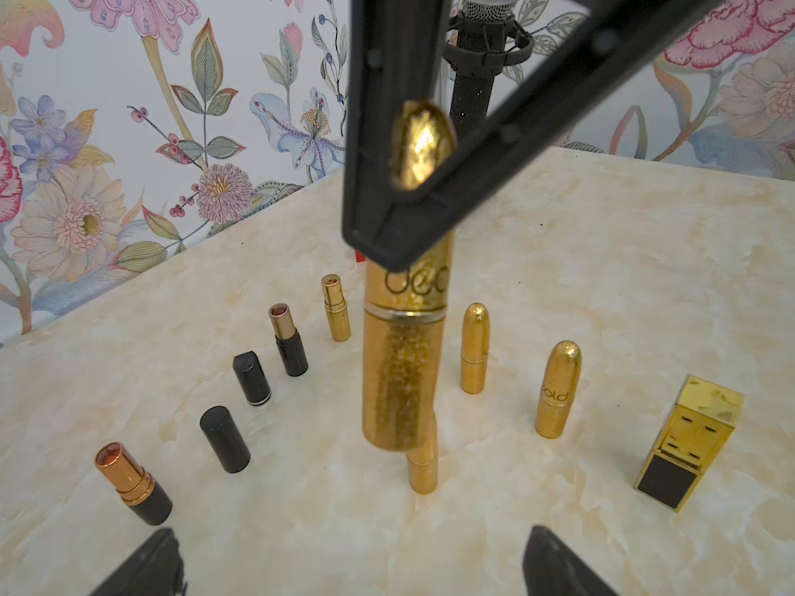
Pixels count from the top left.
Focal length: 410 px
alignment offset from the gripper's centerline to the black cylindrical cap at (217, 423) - Left 0.091 m, down 0.089 m
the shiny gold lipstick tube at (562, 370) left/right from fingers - Right 0.123 m
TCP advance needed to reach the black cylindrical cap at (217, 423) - 0.149 m
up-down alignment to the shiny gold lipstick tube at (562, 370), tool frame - Down 0.044 m
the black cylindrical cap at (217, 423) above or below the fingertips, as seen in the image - Above
